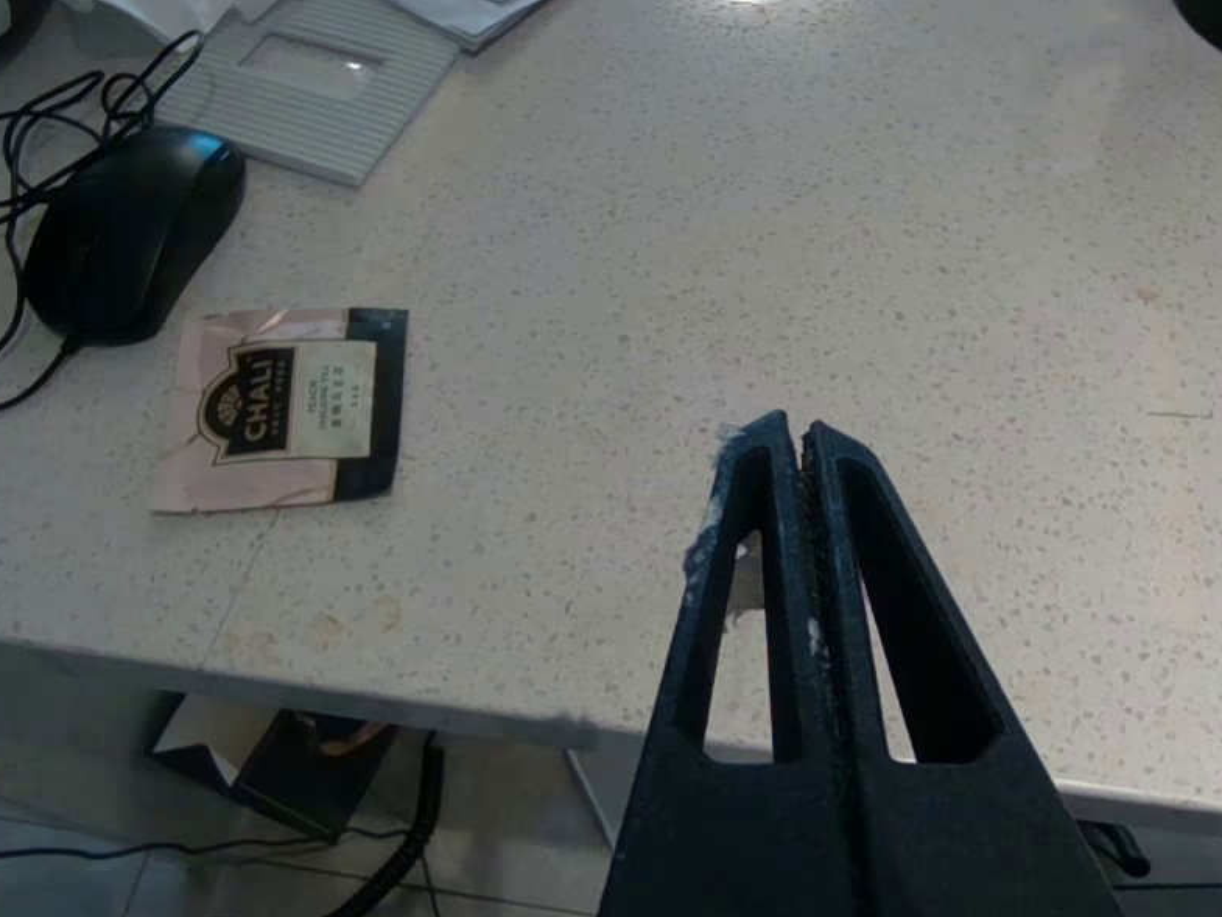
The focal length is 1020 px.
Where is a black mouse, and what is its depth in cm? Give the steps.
Pixel: (137, 214)
Opposite edges: (56, 330), (192, 131)
Size in the image = √((192 − 56)² + (330 − 131)²) = 241 px
Actual size ≈ 10.4 cm
Distance = focal length × actual size ÷ size in the image = 1020 × 10.4 ÷ 241 = 44.0 cm
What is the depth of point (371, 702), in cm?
34.6
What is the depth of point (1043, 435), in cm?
39.0
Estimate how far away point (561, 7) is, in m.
0.514
